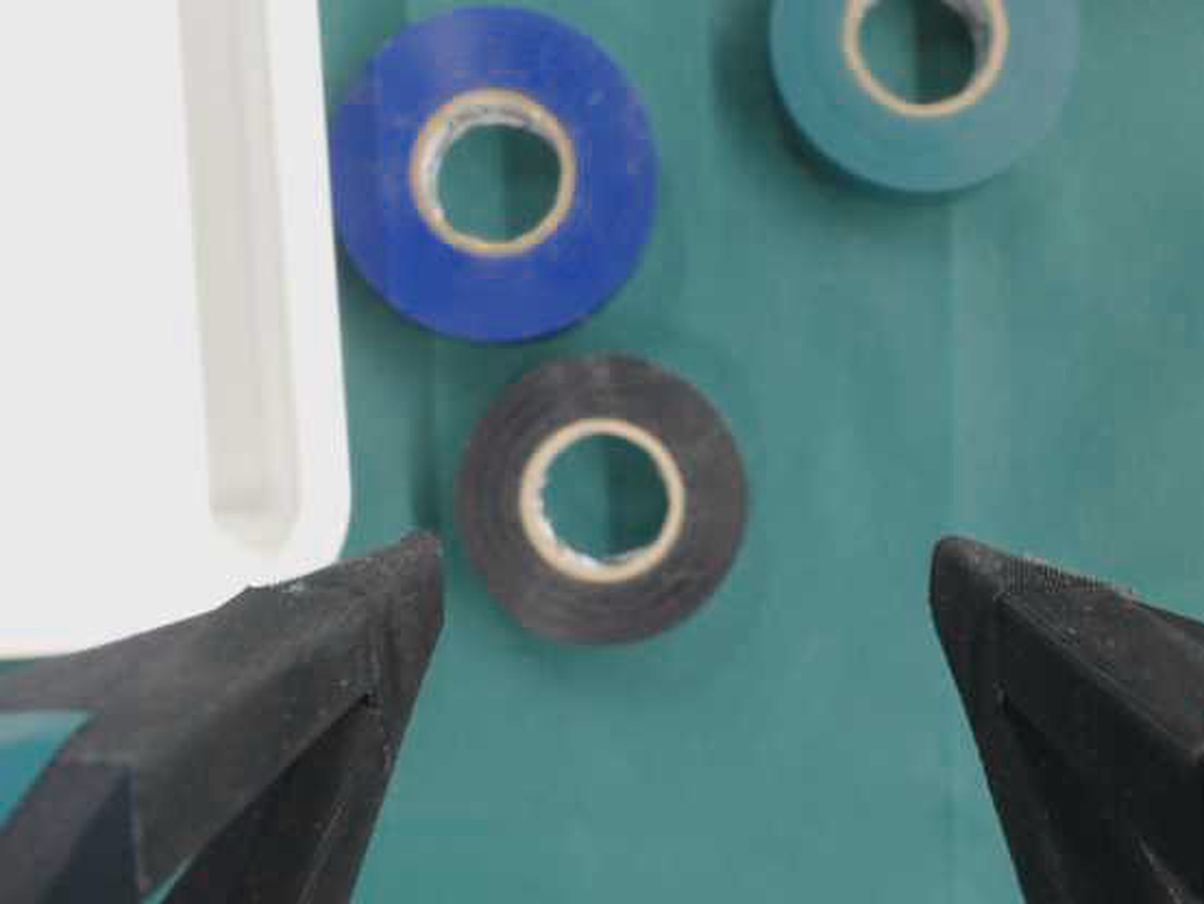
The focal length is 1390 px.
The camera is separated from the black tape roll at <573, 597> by 316 mm.
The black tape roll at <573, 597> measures 66 mm across.
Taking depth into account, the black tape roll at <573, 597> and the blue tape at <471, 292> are 73 mm apart.
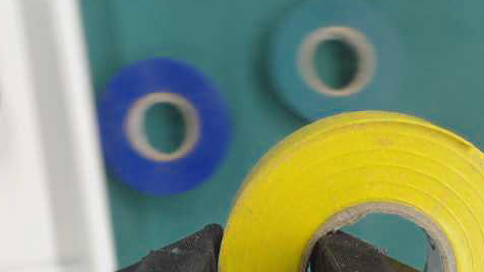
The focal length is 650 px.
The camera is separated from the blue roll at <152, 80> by 355 mm.
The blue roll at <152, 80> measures 72 mm across.
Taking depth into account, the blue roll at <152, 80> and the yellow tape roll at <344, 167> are 242 mm apart.
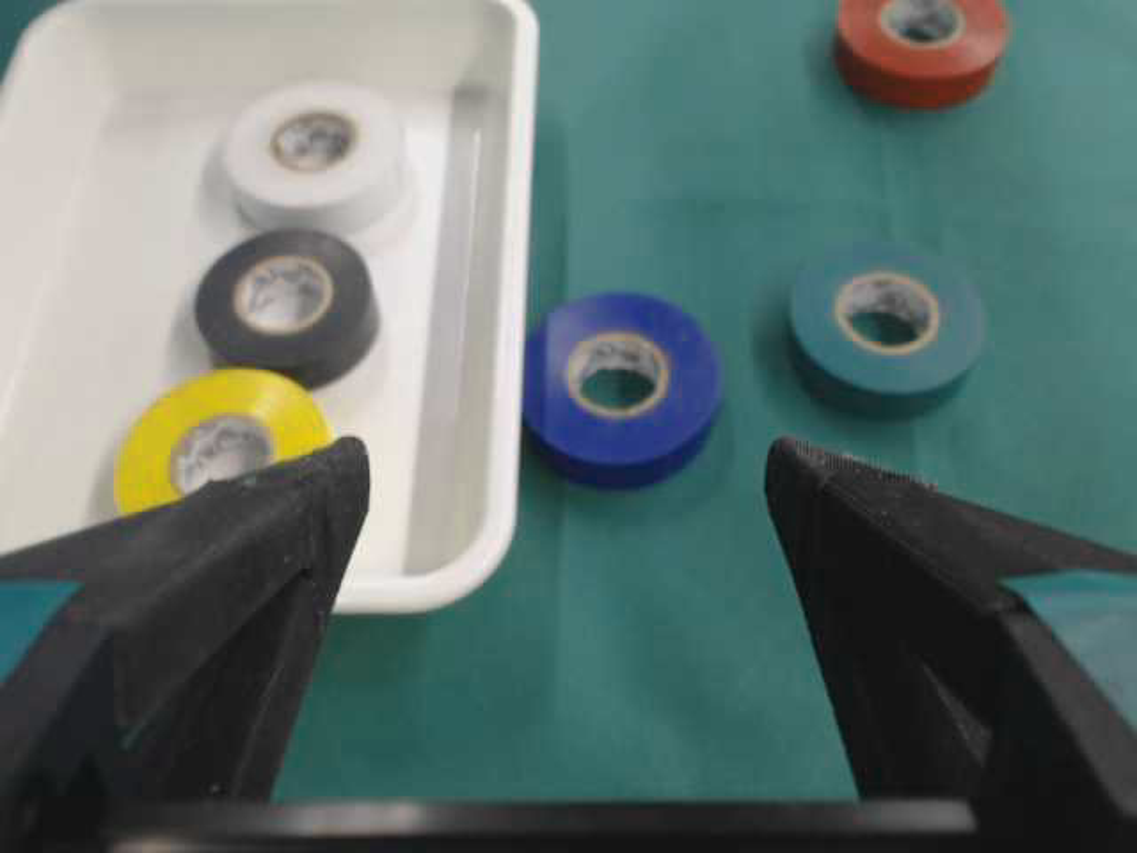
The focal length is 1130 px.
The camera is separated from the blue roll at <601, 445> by 389 mm.
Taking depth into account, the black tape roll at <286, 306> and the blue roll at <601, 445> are 144 mm apart.
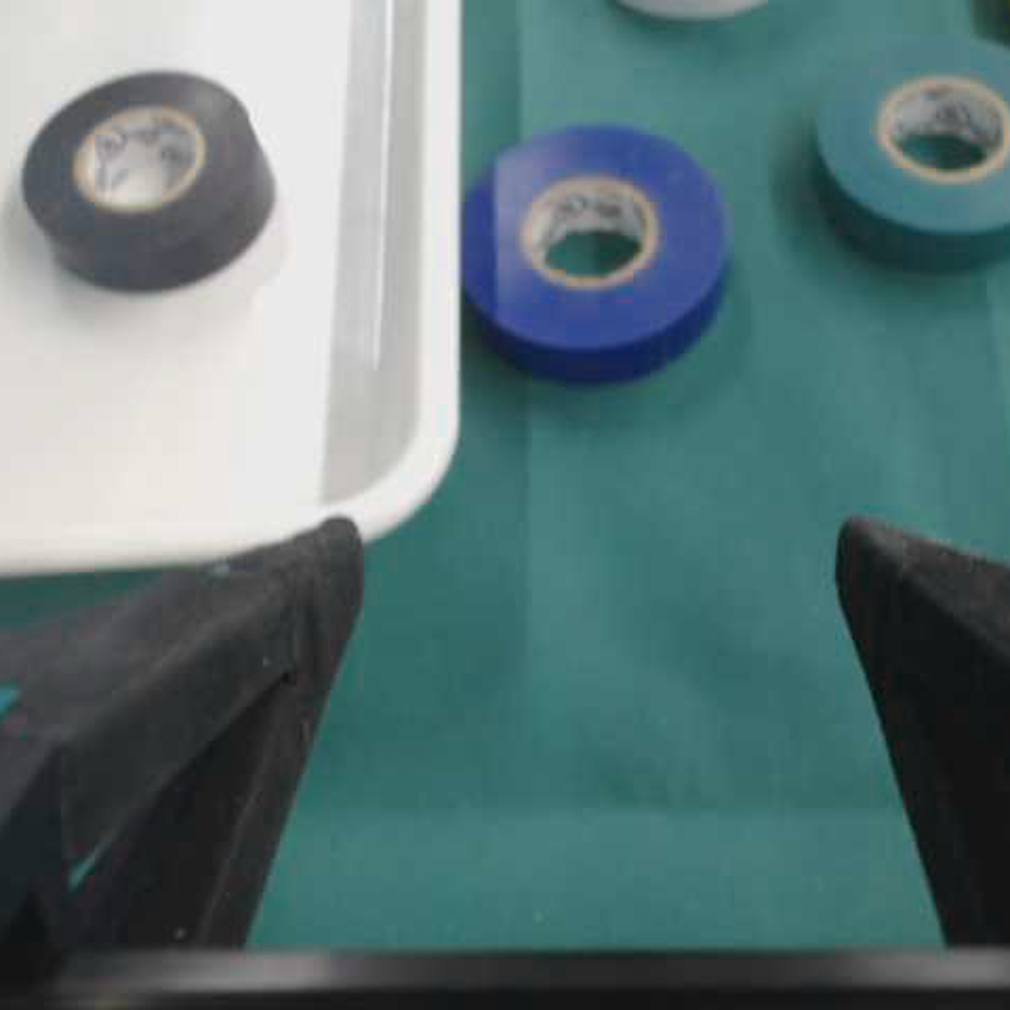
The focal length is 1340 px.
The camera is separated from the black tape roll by 398 mm.
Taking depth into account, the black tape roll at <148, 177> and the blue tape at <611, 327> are 154 mm apart.
